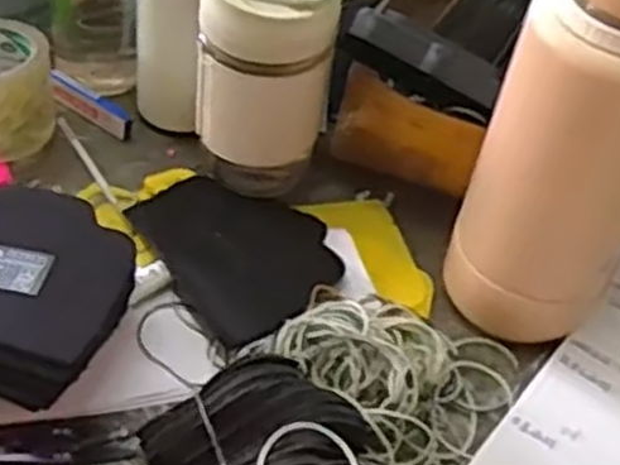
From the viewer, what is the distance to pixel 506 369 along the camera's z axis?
57.4cm

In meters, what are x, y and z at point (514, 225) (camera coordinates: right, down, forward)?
(0.105, -0.003, 0.518)

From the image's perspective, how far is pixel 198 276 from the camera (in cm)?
56.6

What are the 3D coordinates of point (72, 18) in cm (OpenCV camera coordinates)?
(-17.8, -16.0, 69.1)

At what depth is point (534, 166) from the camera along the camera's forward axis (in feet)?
1.614

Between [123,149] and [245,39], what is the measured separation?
0.155 metres

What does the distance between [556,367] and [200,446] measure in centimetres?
22.0

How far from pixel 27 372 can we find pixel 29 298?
5.0 centimetres

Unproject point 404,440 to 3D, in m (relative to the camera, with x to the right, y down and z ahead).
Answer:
(0.049, 0.112, 0.520)

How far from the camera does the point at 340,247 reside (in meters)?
0.599

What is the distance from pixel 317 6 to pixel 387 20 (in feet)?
0.138

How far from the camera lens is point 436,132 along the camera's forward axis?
587mm

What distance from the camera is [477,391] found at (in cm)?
56.0

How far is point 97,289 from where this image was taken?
49.7 centimetres

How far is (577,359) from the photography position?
57.4cm

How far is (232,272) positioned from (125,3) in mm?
225

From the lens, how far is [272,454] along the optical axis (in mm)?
453

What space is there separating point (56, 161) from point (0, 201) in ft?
0.355
